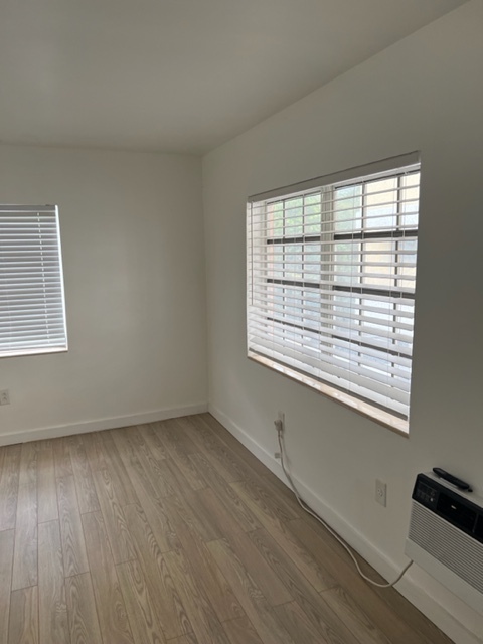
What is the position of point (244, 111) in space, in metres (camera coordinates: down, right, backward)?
(-1.23, 0.01, -2.68)

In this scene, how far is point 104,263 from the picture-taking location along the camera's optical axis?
3760mm

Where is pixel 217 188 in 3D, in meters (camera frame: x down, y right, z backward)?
(-1.07, -0.19, -3.68)

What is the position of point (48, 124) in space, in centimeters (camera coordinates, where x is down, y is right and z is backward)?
(-124, -121, -288)

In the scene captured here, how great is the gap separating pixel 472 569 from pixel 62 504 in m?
2.26

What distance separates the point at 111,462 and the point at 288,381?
1.48m

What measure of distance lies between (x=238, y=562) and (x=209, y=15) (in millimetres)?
2344

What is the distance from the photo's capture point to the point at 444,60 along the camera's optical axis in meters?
1.65

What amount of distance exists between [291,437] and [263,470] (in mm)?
455

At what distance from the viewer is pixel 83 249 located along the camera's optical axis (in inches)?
145

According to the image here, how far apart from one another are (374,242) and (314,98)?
87 cm

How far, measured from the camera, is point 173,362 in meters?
4.14

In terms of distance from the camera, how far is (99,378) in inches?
153

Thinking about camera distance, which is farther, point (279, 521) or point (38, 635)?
point (279, 521)

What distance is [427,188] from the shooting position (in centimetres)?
175

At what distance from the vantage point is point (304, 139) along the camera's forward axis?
251cm

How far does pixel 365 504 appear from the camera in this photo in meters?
2.24

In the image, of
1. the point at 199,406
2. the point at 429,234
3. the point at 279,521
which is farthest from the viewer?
the point at 199,406

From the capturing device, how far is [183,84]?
7.32 feet

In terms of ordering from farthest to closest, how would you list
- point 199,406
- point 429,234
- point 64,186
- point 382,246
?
point 199,406 → point 64,186 → point 382,246 → point 429,234

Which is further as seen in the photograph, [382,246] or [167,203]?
[167,203]

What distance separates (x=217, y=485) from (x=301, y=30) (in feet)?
8.29
